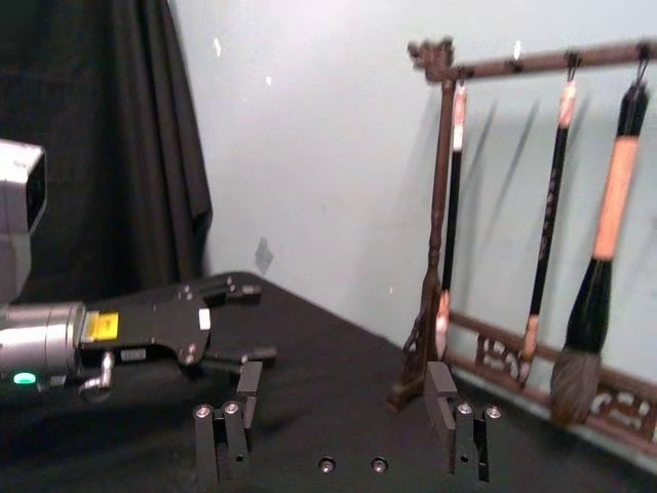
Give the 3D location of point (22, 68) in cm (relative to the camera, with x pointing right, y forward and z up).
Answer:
(-53.6, 70.7, 31.5)

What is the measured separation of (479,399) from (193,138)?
78.2 centimetres

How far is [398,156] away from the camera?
0.50m

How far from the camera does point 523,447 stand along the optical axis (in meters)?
0.37

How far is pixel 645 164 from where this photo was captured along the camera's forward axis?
1.024 feet

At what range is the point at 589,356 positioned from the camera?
29.3cm

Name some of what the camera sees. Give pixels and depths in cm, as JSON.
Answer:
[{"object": "brush rack", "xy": [441, 205], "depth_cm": 38.7}]

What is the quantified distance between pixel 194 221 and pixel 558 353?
0.84 metres

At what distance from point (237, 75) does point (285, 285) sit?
403 mm

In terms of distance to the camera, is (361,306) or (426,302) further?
(361,306)

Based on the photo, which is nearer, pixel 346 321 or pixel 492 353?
pixel 492 353

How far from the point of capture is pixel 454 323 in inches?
16.02

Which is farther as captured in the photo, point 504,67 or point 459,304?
point 459,304

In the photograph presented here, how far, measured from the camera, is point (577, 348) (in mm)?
298

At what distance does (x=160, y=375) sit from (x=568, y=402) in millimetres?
433

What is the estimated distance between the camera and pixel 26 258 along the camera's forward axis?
25.5 centimetres

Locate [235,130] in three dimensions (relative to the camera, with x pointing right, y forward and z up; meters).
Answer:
(-0.179, 0.799, 0.230)

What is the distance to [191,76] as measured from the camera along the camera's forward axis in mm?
899
